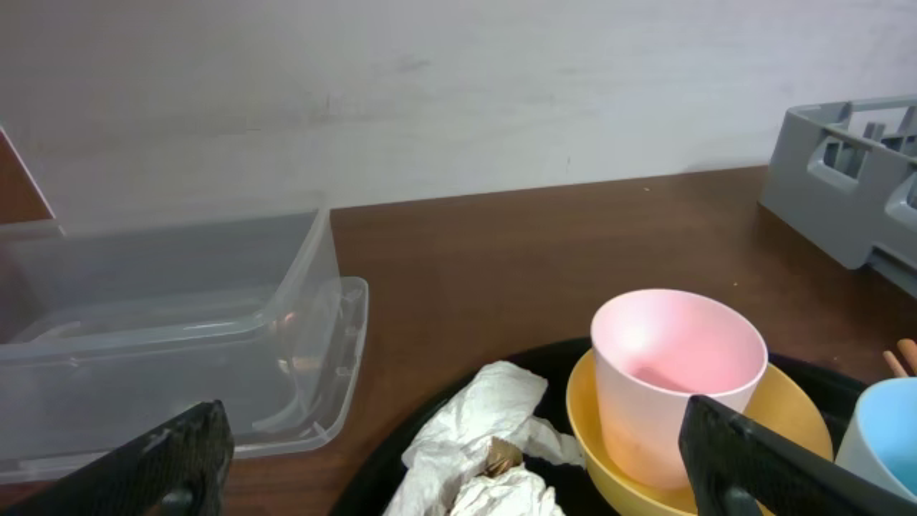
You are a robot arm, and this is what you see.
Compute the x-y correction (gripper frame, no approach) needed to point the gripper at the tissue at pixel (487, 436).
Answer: 1.6 cm to the right, 13.6 cm down.
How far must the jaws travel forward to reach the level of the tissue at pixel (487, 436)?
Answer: Approx. 12.4 cm.
